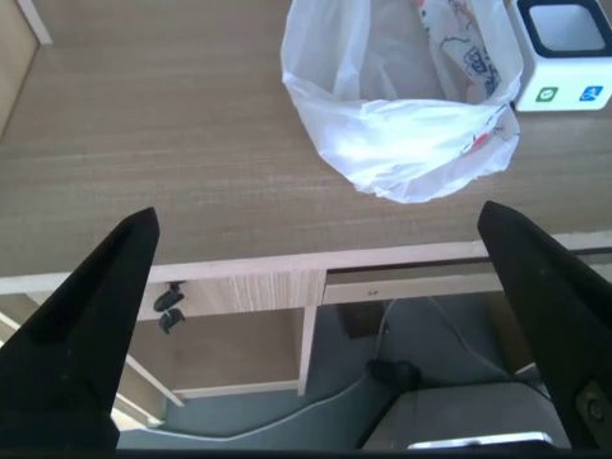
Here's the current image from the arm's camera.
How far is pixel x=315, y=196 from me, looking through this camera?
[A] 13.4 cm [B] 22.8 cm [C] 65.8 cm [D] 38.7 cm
D
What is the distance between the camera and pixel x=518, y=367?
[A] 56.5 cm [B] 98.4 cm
B
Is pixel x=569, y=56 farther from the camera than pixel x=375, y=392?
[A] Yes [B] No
B
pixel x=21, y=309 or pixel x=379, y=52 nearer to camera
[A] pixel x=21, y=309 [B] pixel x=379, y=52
A
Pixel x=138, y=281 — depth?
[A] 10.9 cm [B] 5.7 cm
A
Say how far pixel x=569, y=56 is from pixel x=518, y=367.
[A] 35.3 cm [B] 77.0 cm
B
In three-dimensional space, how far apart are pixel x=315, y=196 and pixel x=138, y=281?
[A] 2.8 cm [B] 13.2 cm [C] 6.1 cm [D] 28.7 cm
D
